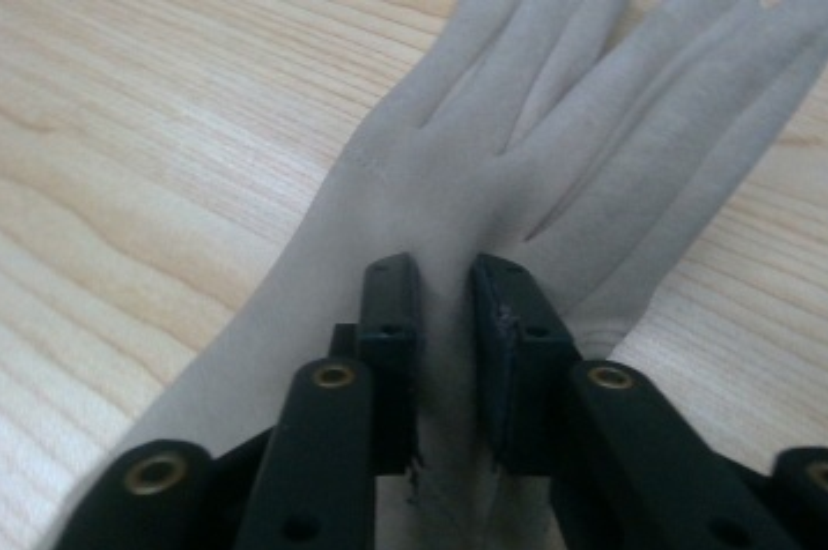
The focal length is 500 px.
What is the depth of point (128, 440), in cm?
10.6
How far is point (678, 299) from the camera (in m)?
0.120
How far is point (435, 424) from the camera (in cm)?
8.6
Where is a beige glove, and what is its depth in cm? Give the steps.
Position in the image: (551, 160)
Edge pixels: (345, 150), (637, 319)
Apparent size = sqrt((637 - 345)^2 + (319 - 150)^2) = 337 px
Actual size ≈ 7.1 cm
Depth = focal length * actual size / apparent size = 500 * 7.1 / 337 = 10.5 cm
